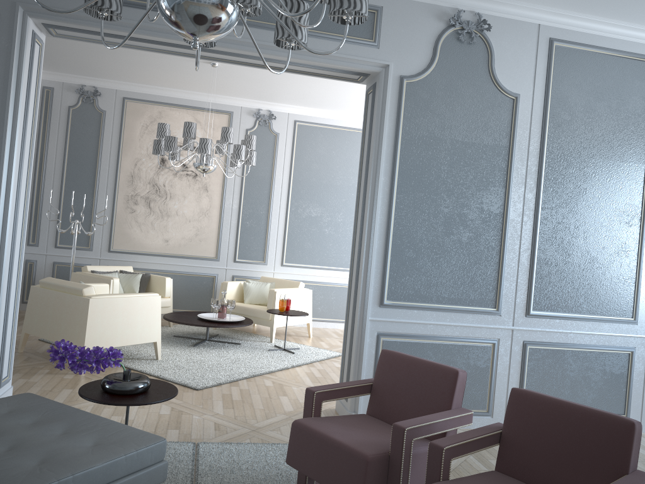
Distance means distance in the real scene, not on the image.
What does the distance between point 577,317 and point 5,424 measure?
332 cm

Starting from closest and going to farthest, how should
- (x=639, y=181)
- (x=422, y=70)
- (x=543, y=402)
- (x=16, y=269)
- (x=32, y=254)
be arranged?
(x=543, y=402) < (x=16, y=269) < (x=422, y=70) < (x=639, y=181) < (x=32, y=254)

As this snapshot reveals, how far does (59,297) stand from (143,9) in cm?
230

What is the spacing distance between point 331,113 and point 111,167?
274cm

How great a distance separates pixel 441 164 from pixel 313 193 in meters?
3.64

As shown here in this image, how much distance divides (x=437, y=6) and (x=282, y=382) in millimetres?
2883

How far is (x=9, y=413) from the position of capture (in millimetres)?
2105

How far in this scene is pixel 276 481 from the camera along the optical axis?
8.31ft

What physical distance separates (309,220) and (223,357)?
2585mm

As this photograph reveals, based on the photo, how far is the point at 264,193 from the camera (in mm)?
6949

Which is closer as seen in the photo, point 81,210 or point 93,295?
point 93,295

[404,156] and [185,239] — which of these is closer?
[404,156]

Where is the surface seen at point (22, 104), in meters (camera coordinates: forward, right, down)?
(3.07, -1.65, -0.70)

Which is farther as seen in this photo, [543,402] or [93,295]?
[93,295]

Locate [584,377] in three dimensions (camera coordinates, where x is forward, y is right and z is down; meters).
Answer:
(3.75, 1.76, 0.98)

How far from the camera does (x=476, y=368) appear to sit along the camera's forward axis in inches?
141

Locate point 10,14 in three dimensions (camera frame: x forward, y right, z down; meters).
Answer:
(3.03, -1.69, -1.18)

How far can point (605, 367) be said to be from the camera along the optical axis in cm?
378

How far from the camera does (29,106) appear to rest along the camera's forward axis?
3139 millimetres

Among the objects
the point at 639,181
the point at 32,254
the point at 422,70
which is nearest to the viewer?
the point at 422,70

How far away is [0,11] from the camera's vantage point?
3015 millimetres

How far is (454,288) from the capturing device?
3.56 meters

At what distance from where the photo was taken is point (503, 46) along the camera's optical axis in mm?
3614
